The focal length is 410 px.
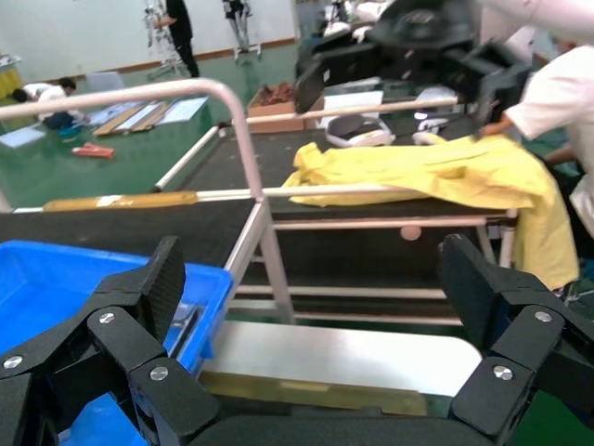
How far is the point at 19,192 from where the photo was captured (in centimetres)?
366.5

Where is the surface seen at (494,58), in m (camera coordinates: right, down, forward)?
(0.128, -0.108, 0.266)

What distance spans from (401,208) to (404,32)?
2.872 ft

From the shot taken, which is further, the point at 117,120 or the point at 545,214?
the point at 117,120

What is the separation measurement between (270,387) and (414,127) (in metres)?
1.141

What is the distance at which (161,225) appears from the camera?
0.762 metres

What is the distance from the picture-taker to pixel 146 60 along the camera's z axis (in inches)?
253.70

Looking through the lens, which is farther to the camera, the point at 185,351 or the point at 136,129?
the point at 136,129

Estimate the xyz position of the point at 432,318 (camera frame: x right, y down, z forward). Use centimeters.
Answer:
(43.8, 31.0, 131.7)

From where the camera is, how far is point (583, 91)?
1.085m

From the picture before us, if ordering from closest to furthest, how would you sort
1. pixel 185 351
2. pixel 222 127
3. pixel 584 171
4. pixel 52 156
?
pixel 185 351 < pixel 584 171 < pixel 222 127 < pixel 52 156

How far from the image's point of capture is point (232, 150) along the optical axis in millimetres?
1630

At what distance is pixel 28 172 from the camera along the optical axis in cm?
403.4

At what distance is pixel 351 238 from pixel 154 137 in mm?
3695

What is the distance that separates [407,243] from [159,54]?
6.164m

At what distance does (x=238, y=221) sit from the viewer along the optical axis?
29.25 inches

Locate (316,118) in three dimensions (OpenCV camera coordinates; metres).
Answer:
(0.082, -0.439, 1.704)

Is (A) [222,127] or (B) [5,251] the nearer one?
(B) [5,251]

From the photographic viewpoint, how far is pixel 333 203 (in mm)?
1178

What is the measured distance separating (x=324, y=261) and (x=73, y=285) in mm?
1041

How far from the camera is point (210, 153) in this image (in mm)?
1619

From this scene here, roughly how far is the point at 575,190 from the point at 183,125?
4.395 meters

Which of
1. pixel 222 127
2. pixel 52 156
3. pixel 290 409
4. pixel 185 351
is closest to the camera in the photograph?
pixel 185 351
